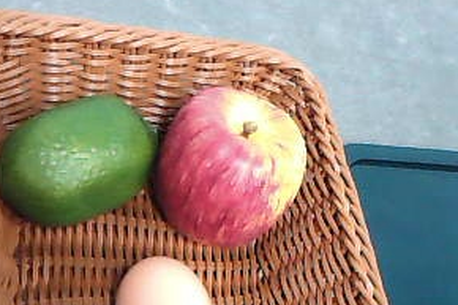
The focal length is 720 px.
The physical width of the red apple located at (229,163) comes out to 2.7in.
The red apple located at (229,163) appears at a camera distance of 12.8in.
